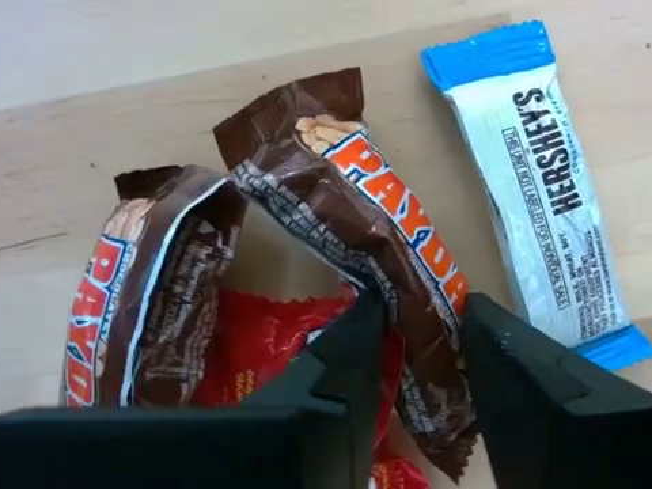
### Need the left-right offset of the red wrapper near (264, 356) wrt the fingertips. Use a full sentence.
Compared with the fingertips, the red wrapper near (264, 356) sits off to the side by 0.041 m to the left.

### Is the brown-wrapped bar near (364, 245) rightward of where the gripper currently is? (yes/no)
No.

